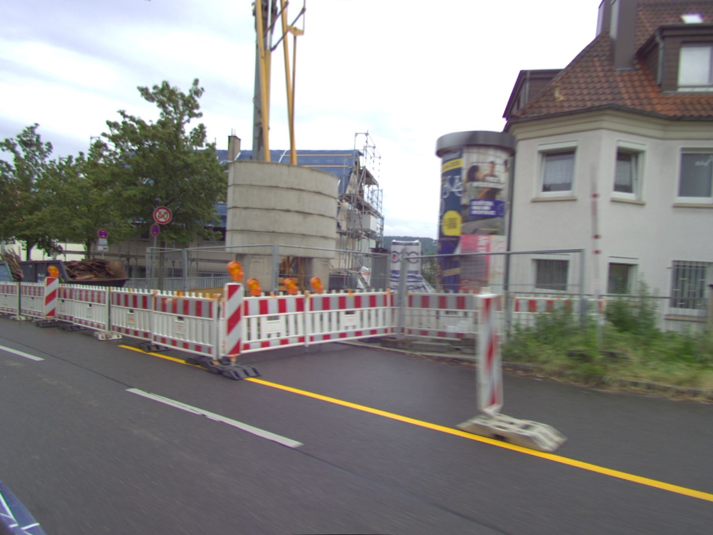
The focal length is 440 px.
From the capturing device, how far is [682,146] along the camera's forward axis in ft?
39.9

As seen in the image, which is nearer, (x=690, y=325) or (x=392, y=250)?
(x=690, y=325)

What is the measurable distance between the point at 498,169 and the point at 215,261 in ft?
68.3

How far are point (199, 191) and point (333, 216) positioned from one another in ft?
18.6

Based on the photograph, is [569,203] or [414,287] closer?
[569,203]

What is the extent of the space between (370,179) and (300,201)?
60.1ft

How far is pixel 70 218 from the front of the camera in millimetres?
18402

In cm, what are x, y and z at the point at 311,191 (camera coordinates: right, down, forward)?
(-123, -204, 1217)

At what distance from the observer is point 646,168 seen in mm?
12053

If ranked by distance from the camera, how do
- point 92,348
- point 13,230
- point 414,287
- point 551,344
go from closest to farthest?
point 551,344 < point 92,348 < point 414,287 < point 13,230

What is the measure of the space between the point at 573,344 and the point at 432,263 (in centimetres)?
1748

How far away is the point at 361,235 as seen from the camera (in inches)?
1047

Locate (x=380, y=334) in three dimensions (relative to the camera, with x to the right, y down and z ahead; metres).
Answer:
(0.50, 1.36, 9.29)

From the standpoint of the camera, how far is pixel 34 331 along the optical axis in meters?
10.8

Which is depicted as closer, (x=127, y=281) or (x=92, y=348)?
(x=92, y=348)

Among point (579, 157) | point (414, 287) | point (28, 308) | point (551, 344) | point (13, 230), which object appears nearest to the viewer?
point (551, 344)

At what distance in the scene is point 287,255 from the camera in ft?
38.6

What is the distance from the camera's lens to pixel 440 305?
893cm

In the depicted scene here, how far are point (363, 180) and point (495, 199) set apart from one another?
1853cm

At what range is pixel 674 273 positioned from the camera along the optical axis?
40.5ft

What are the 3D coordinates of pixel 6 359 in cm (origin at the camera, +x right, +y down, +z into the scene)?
(-599, 153, 749)

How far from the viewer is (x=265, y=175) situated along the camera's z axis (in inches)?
455

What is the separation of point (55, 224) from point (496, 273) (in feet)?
62.6
